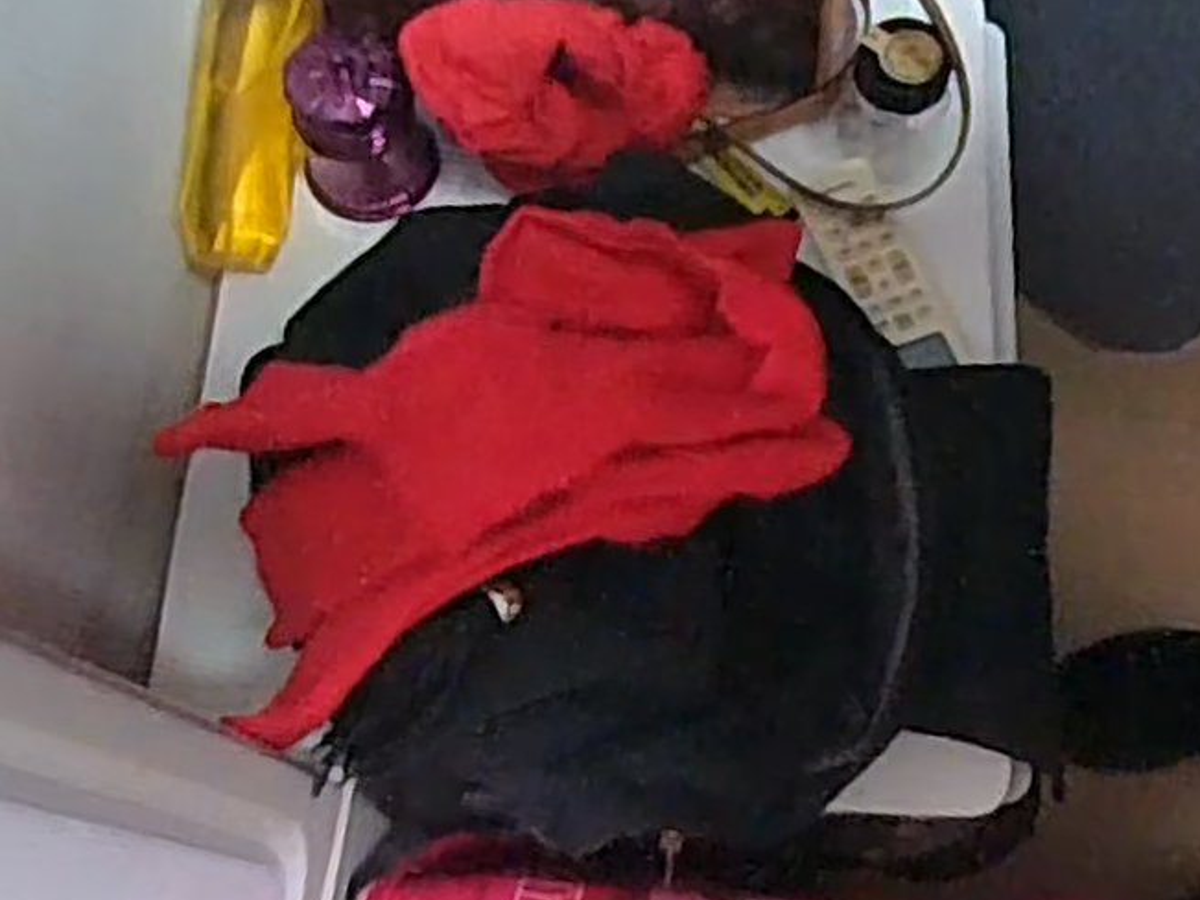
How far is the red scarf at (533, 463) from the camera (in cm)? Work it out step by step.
Endpoints: (227, 729), (840, 427)
Physical span ~ 25.4 cm
Span in pixels = sqrt((840 - 227)**2 + (729 - 427)**2) = 683 px
Focal length ~ 1340 px
Distance = focal length * physical span / span in pixels = 1340 * 25.4 / 683 = 49.8 cm
